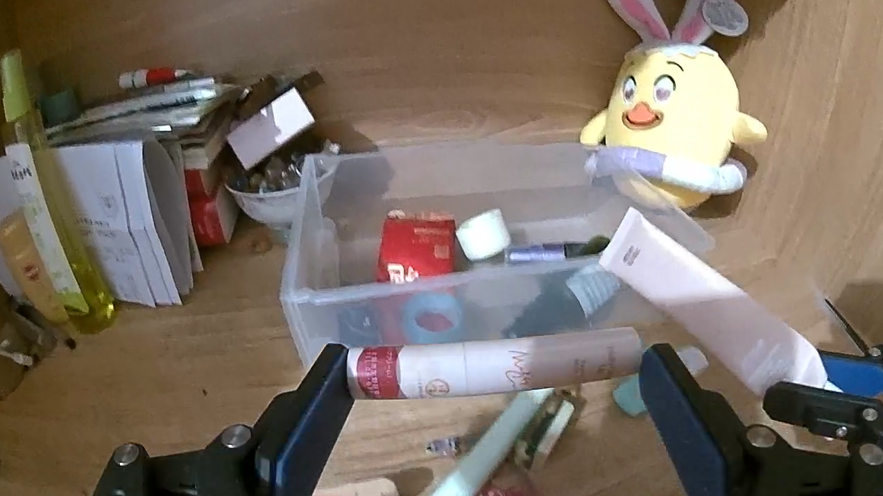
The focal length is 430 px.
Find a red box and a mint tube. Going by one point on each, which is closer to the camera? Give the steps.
Red box: pixel (417, 251), depth ~ 30.2 cm
Mint tube: pixel (486, 455), depth ~ 18.7 cm
Comparison: 18.7 < 30.2
Closer to the camera: mint tube
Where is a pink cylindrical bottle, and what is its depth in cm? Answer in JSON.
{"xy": [493, 363], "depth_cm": 11.0}
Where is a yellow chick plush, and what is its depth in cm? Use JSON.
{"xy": [673, 116], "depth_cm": 36.3}
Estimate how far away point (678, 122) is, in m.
0.36
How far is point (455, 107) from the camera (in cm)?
42.7
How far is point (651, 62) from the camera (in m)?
0.38
